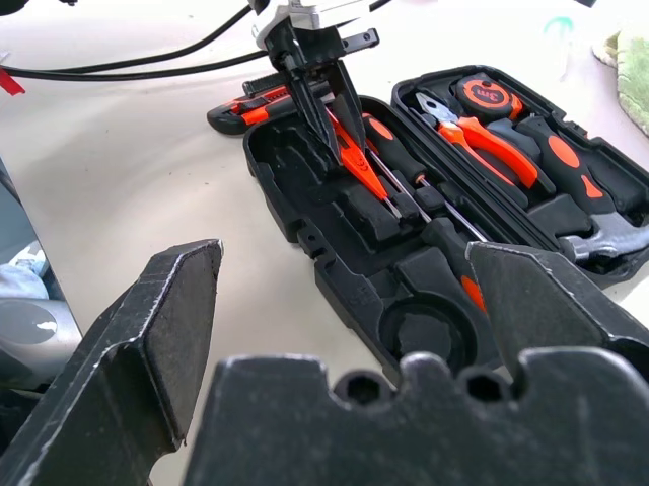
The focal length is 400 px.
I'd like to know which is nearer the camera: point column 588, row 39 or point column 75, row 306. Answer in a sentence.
Between point column 588, row 39 and point column 75, row 306, the one that comes first in depth is point column 75, row 306.

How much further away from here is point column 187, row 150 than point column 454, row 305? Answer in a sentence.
With point column 454, row 305 set to zero depth, point column 187, row 150 sits at 10.5 cm.

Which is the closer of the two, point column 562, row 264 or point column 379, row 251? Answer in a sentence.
In the depth comparison of point column 562, row 264 and point column 379, row 251, the closer one is point column 562, row 264.

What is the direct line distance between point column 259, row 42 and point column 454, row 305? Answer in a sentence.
distance from point column 259, row 42 to point column 454, row 305 is roughly 22.3 cm

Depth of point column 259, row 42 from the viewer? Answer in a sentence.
The distance from the camera to point column 259, row 42 is 28.4 cm.

